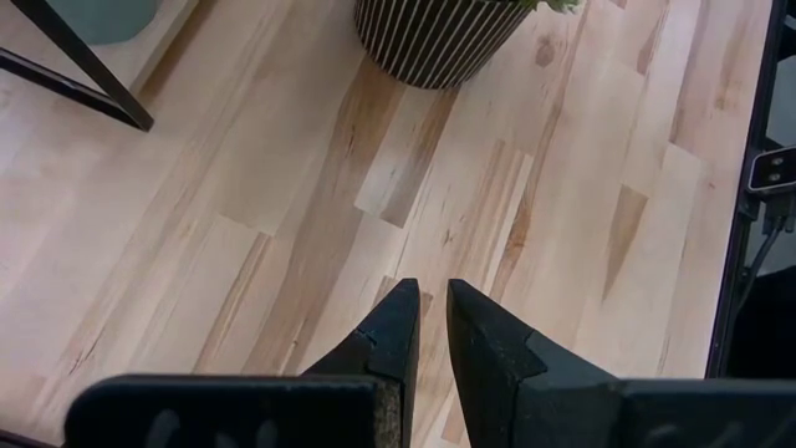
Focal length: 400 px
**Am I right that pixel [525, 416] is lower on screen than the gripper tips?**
Yes.

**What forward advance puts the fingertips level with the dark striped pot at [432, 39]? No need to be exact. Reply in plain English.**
Ignoring sideways offset, the dark striped pot at [432, 39] is ahead of the fingertips along the gripper's axis by 0.22 m.

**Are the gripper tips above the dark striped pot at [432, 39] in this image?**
No.

